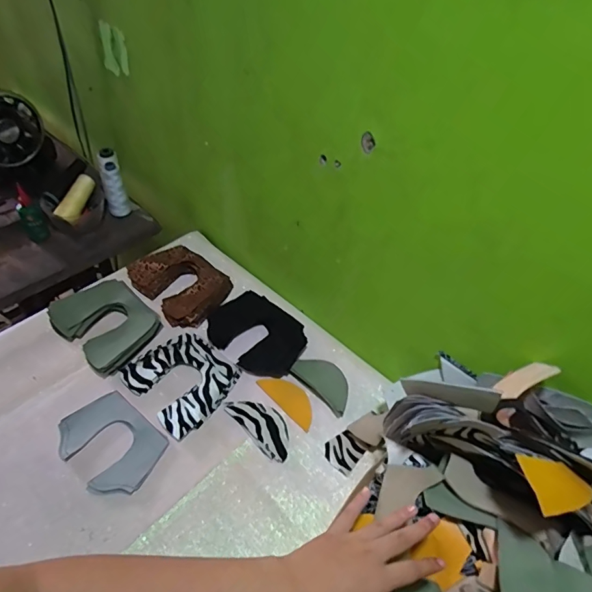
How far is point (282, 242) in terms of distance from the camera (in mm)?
745

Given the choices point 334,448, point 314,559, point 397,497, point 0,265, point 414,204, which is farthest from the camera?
point 0,265

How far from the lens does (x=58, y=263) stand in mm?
840

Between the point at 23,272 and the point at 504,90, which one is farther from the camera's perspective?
the point at 23,272

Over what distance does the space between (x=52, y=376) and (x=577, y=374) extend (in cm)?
70.8

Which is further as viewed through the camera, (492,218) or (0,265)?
(0,265)

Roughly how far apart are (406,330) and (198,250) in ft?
1.507

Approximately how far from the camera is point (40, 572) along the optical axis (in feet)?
0.952

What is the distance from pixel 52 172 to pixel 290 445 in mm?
820

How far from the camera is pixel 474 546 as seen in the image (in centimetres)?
44.9

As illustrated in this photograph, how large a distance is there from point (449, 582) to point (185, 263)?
631 mm

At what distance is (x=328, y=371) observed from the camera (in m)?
0.707

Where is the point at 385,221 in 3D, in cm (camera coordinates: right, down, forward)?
(11.2, -9.3, 58.6)

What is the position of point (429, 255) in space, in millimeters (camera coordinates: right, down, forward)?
(161, -47, 564)

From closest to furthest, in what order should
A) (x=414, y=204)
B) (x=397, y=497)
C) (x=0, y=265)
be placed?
(x=397, y=497) → (x=414, y=204) → (x=0, y=265)

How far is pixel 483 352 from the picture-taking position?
0.576 m

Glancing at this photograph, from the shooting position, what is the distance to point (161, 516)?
0.535 meters

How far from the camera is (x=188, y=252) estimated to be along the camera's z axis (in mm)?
833

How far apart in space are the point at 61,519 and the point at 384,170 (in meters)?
0.587

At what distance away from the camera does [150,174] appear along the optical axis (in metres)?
0.998

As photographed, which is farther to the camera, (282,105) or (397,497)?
(282,105)

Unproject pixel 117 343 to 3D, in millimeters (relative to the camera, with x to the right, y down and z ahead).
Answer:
(-285, 77, 678)

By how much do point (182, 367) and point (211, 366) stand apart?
0.045m
